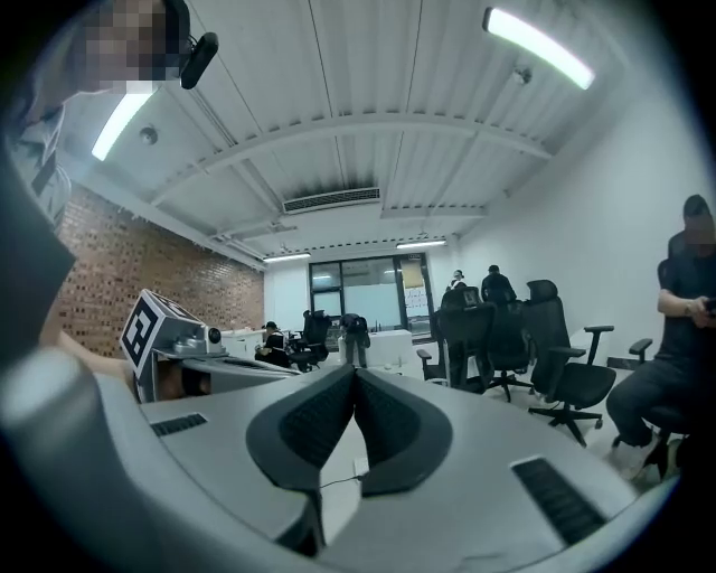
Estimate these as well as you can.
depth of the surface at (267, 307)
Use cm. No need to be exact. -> 453
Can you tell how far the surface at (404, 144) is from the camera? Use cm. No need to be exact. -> 162
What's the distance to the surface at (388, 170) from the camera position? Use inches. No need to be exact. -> 81
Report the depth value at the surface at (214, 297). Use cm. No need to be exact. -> 280
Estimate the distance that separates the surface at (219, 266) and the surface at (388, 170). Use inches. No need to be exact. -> 143
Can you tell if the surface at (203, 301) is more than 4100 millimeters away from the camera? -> no
